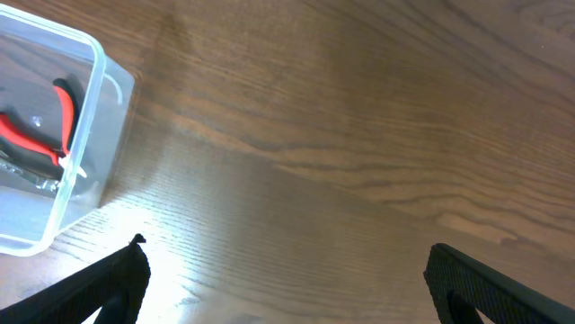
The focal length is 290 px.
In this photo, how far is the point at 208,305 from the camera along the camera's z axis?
0.348 meters

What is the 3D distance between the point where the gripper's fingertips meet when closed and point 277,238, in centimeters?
26.4

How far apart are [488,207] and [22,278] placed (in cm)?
56.8

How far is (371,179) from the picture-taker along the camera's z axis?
14.21 inches

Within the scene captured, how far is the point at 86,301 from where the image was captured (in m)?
0.068

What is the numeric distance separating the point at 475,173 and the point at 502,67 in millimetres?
139

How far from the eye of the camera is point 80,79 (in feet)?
1.032

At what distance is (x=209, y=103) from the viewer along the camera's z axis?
334 mm

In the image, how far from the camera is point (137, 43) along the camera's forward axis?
322mm

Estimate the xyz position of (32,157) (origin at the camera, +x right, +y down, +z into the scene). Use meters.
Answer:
(-0.275, -0.004, 0.316)

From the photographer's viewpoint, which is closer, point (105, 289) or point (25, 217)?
point (105, 289)

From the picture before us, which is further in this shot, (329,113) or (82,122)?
(329,113)

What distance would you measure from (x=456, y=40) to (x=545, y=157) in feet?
0.651

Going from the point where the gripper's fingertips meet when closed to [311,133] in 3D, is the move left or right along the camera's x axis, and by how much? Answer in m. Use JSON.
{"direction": "right", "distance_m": 0.032}

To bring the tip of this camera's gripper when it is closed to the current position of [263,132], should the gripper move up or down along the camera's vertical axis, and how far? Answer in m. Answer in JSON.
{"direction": "up", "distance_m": 0.067}

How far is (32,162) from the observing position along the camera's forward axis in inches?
12.44

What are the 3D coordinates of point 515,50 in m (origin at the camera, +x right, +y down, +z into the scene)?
(0.297, -0.141, 0.372)

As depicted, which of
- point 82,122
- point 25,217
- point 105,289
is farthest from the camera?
point 25,217

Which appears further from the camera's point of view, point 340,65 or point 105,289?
point 340,65

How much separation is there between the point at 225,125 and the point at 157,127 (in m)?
0.075

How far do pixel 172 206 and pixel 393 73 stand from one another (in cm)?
30.8

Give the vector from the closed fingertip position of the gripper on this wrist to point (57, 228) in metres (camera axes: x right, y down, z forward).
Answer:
(-0.184, 0.020, 0.138)

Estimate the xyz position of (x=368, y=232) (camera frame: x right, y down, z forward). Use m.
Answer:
(0.105, 0.090, 0.365)

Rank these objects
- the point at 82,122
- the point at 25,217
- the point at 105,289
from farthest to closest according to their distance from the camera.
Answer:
the point at 25,217, the point at 82,122, the point at 105,289

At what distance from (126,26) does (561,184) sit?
582 mm

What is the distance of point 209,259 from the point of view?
1.132ft

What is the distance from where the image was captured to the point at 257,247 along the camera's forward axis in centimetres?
35.0
